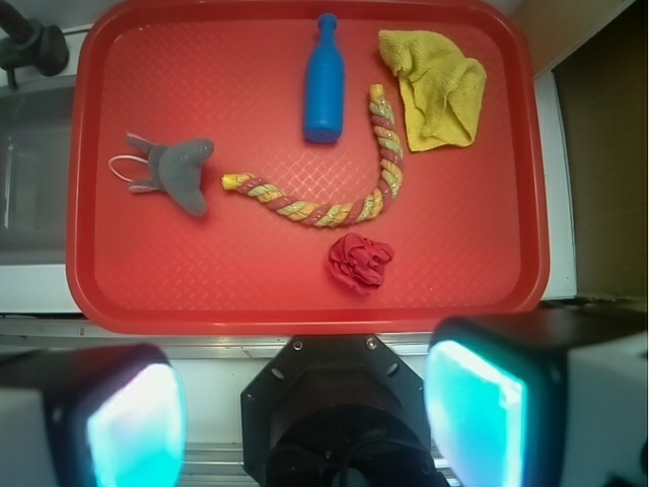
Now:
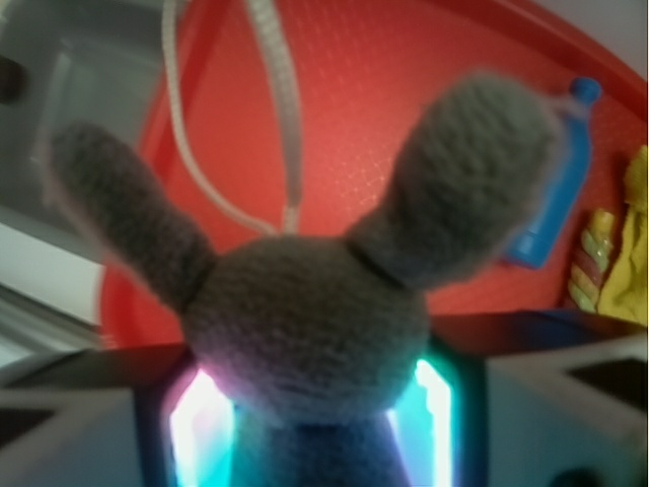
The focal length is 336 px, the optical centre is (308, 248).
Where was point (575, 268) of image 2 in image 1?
[376, 127]
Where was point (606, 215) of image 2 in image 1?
[376, 86]
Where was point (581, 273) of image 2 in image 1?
[380, 128]
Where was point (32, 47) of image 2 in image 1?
out of view
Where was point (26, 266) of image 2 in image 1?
[23, 288]
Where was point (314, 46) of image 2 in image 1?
[161, 71]
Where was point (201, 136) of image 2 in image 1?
[112, 149]
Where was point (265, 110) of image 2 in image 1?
[145, 118]
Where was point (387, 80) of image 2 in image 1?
[211, 72]
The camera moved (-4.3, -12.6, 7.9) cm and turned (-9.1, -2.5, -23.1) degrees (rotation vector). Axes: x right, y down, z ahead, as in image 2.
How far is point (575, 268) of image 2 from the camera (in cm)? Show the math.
In image 1: (376, 127)
Lens distortion: too large to triangulate
Estimated depth: about 18.9 cm
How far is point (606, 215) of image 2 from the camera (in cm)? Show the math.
In image 1: (376, 86)
Lens distortion: too large to triangulate
Estimated depth: about 17.7 cm
